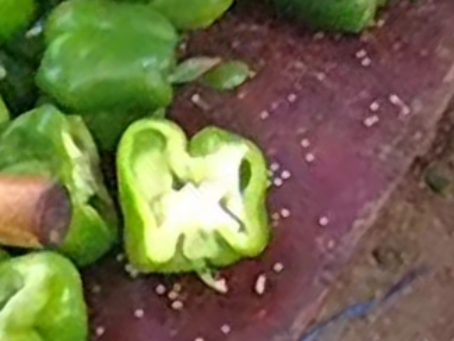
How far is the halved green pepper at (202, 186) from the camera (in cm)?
62.3
